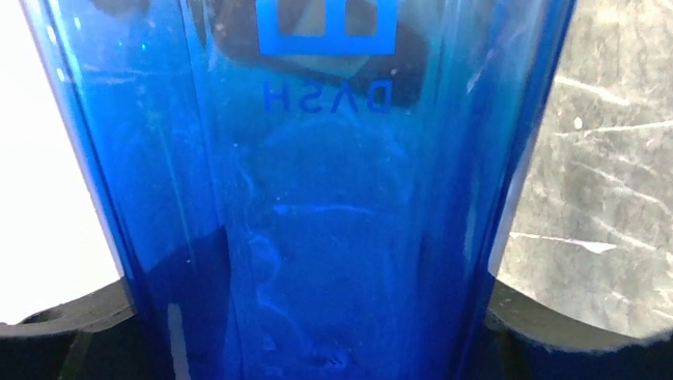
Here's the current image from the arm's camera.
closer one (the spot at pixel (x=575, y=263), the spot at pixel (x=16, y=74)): The spot at pixel (x=575, y=263)
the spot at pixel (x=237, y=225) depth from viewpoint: 6.4 centimetres
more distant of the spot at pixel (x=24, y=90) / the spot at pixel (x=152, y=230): The spot at pixel (x=24, y=90)
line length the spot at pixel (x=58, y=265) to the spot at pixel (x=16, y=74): 24.9 centimetres
